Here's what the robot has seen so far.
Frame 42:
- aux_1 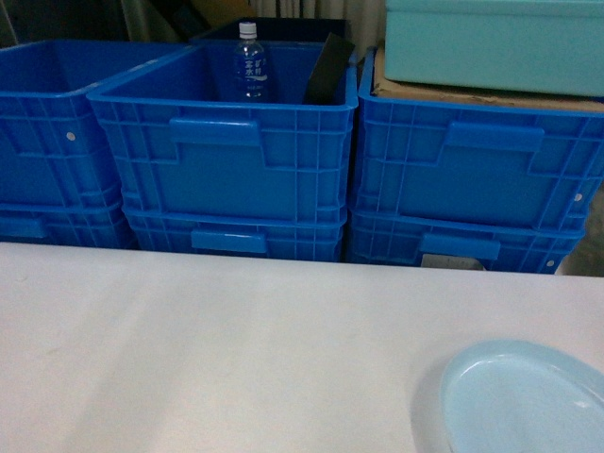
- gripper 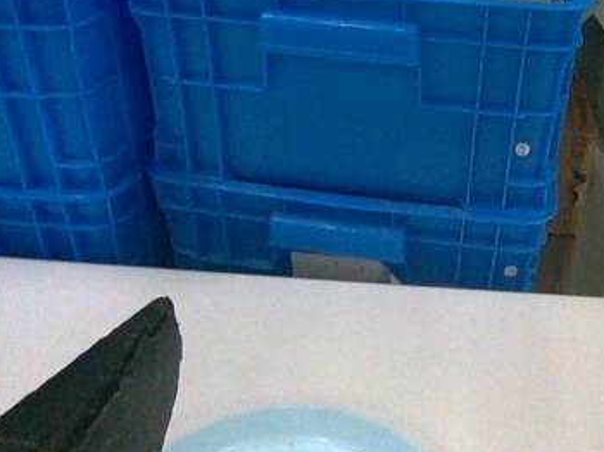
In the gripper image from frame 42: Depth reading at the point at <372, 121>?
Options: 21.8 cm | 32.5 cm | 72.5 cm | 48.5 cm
48.5 cm

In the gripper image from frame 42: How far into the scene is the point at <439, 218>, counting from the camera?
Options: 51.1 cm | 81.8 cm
51.1 cm

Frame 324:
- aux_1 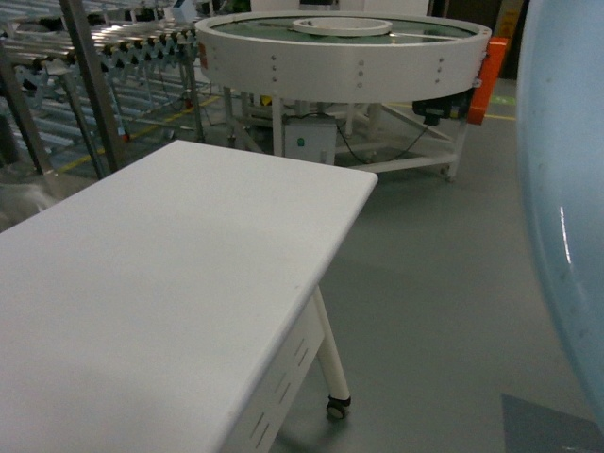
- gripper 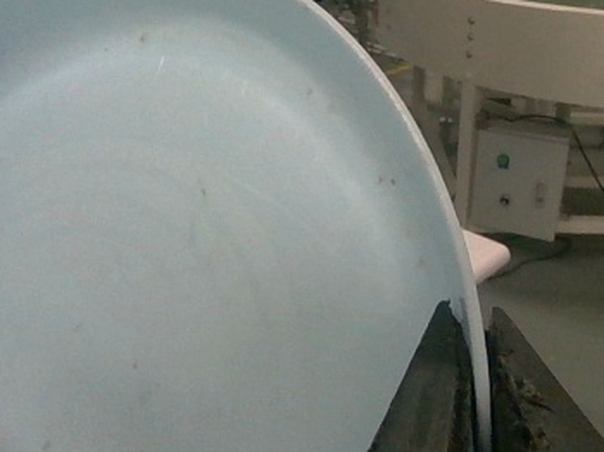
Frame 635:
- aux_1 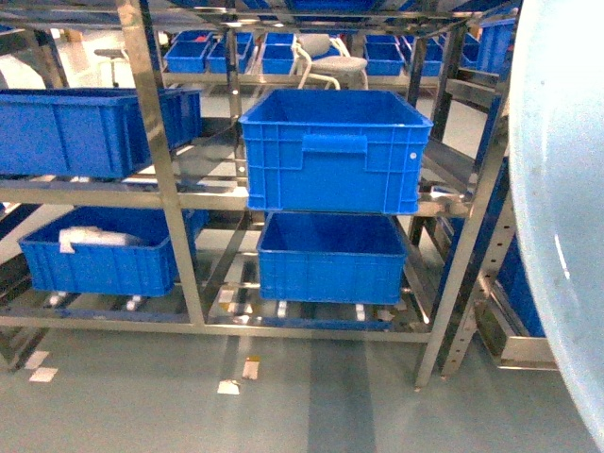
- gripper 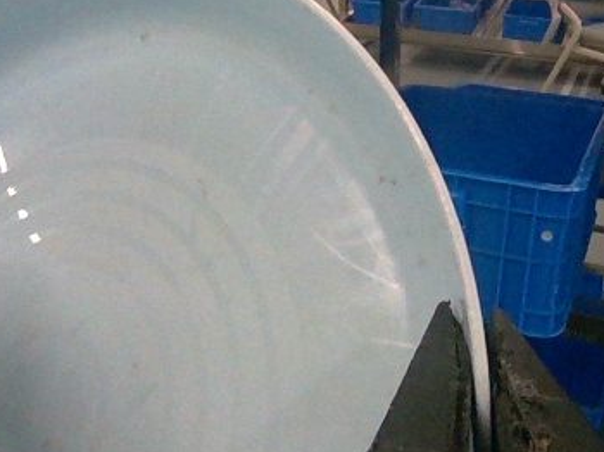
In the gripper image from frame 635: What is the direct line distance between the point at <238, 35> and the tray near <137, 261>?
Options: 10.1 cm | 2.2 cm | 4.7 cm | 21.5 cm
4.7 cm

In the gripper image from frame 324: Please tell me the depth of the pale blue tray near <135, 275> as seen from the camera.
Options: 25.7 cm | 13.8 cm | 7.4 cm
13.8 cm

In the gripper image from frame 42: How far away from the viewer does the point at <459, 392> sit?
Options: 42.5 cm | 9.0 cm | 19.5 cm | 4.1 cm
42.5 cm

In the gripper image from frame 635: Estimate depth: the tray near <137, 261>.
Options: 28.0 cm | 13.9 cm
13.9 cm

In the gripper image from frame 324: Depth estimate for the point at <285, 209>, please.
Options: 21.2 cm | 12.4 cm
12.4 cm

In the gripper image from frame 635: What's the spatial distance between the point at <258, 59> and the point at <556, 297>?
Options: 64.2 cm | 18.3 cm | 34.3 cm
64.2 cm

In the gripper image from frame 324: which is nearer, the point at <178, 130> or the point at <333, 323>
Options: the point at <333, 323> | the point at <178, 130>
the point at <333, 323>

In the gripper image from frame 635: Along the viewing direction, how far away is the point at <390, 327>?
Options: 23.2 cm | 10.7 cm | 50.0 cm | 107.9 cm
10.7 cm

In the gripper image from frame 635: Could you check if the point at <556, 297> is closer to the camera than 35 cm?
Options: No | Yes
No

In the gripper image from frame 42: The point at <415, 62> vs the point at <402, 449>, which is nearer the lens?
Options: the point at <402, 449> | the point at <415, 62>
the point at <402, 449>

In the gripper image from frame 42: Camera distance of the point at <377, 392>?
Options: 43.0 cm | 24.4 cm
43.0 cm

